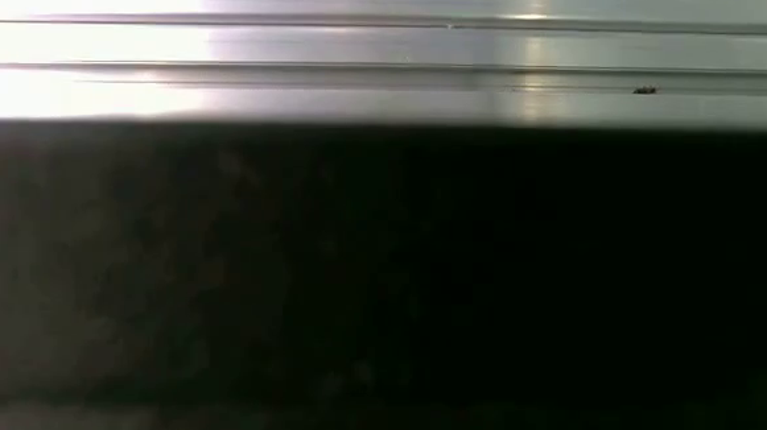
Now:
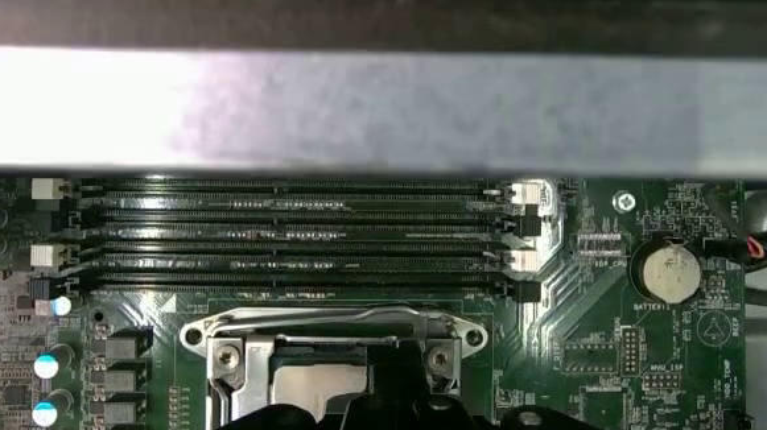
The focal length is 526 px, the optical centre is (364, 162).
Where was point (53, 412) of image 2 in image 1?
out of view
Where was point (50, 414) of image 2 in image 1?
out of view
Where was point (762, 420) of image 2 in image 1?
out of view
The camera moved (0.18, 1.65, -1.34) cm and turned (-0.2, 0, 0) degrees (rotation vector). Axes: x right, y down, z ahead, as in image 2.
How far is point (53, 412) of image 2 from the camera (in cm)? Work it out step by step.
Match in image 1: out of view, so can't triangulate
Depth by eye ≈ 16.3 cm
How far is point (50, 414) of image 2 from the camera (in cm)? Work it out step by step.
Match in image 1: out of view, so can't triangulate
Depth by eye ≈ 16.3 cm
